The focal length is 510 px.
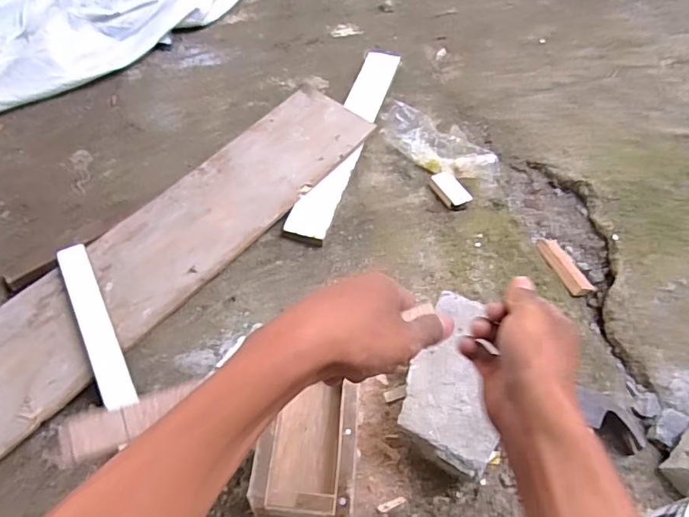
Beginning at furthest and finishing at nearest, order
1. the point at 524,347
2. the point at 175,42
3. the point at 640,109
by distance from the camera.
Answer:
the point at 175,42, the point at 640,109, the point at 524,347

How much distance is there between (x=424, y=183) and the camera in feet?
2.908

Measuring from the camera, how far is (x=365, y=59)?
108.6 centimetres

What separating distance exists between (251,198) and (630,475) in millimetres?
648

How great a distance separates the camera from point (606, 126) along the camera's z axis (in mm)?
985

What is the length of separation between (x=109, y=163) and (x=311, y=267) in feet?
1.423

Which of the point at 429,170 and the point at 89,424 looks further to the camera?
the point at 429,170

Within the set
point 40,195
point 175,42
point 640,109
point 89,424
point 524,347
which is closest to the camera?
point 89,424

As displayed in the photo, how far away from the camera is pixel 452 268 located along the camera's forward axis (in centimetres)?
78.4

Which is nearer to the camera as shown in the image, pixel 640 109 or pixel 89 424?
pixel 89 424

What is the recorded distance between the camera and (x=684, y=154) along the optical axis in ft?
3.103

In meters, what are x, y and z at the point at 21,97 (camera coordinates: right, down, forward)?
(-0.636, -0.317, 1.011)

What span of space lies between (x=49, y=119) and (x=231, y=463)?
959 millimetres

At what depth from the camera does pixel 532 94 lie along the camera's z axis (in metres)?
1.041

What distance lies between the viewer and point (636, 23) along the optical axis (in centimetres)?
120.6

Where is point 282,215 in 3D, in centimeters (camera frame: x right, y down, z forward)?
(-9.8, -6.8, 81.6)

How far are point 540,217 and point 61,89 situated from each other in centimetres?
96.6

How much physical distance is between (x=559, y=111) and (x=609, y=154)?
5.35 inches

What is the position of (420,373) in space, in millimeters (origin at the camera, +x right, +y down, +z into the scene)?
(90, 136, 607)

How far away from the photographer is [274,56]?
1102mm

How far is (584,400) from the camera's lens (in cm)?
64.1

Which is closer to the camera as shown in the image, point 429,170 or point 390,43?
point 429,170

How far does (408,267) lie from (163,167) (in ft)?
1.533
